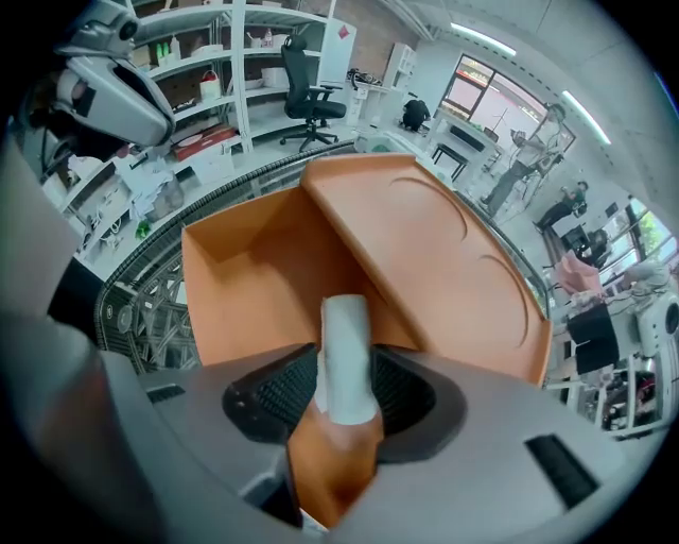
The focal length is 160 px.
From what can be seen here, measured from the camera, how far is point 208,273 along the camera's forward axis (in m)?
0.112

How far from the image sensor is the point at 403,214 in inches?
4.62

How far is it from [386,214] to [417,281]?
5.4cm

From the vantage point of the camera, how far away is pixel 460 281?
3.87 inches

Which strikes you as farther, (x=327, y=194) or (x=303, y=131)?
(x=303, y=131)

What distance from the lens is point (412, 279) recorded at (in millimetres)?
91

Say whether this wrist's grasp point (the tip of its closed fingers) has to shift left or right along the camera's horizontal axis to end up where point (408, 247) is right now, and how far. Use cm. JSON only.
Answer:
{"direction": "right", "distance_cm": 5.0}

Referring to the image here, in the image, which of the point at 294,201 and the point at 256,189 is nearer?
the point at 294,201

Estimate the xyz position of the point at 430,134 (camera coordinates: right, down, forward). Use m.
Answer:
(0.753, -1.165, 1.078)

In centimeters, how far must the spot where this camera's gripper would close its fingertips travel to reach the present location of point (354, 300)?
3.3

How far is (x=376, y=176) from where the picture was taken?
5.24 inches

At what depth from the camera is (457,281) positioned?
3.85 inches

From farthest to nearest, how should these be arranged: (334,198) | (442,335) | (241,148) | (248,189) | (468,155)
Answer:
(241,148)
(468,155)
(248,189)
(334,198)
(442,335)

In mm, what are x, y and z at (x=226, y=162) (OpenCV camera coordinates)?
(-994, -869, 1014)

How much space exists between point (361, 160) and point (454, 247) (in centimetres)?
10.7

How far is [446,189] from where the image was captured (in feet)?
0.474

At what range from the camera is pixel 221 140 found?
1077mm

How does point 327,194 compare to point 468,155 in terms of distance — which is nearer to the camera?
point 327,194

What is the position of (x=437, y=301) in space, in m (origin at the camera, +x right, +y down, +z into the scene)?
(0.056, 0.021, 0.087)

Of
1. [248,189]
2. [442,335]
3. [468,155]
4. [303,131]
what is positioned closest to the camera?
[442,335]

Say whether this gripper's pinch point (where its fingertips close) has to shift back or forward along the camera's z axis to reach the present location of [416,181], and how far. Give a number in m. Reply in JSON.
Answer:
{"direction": "forward", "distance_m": 0.039}

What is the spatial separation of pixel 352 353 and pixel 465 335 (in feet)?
0.234

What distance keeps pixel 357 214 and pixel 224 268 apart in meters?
0.129

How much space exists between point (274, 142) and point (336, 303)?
2.157 m

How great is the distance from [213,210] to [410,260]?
0.246 meters

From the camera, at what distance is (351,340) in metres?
0.097

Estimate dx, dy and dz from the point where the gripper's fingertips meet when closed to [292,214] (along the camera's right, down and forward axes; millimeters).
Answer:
(-40, -99, 29)
